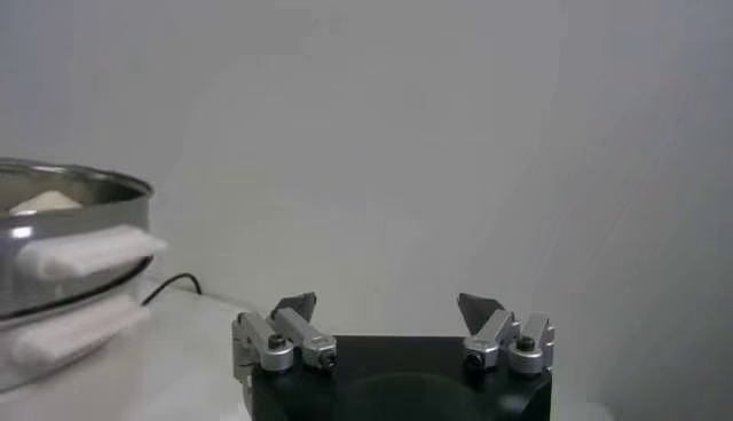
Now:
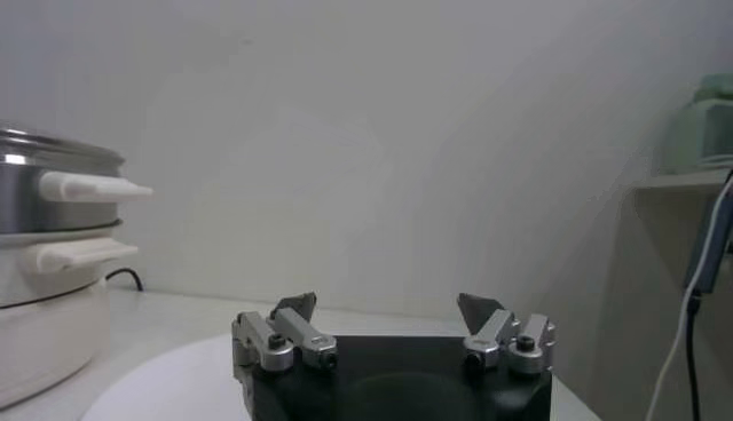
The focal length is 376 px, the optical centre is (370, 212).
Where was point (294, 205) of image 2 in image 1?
[357, 222]
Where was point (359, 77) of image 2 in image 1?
[445, 70]
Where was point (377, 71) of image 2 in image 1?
[470, 62]
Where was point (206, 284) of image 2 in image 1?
[261, 296]
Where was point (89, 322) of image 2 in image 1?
[104, 384]
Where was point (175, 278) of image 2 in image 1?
[232, 286]
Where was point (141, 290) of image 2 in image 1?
[200, 293]
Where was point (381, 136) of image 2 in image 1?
[468, 148]
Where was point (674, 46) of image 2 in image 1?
out of view
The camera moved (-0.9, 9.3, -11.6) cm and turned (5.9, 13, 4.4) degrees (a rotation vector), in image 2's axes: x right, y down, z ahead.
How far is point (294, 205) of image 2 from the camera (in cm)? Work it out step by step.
Same point in image 1: (357, 222)
Lens distortion: small
Without the rotation = (357, 222) rotated by (-5.9, -13, -4.4) degrees = (271, 267)
Disparity in y = 267 - 205 = 62 px
Pixels from centre = 267 - 212 = 55 px
Depth = (focal length · move down - pixels from centre · move ahead) / disparity = (376 · 9.3 - 55 · (-11.6)) / 62 = (3496.8 - (-638)) / 62 = 4134.8 / 62 = 66.7 cm
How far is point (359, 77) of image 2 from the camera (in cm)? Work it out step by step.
Same point in image 1: (445, 70)
Lens distortion: small
Without the rotation = (445, 70) rotated by (-5.9, -13, -4.4) degrees = (349, 113)
Disparity in y = 113 - 77 = 36 px
Pixels from centre = 113 - 212 = -99 px
Depth = (focal length · move down - pixels from centre · move ahead) / disparity = (376 · 9.3 - (-99) · (-11.6)) / 36 = (3496.8 - 1148.4) / 36 = 2348.4 / 36 = 65.2 cm
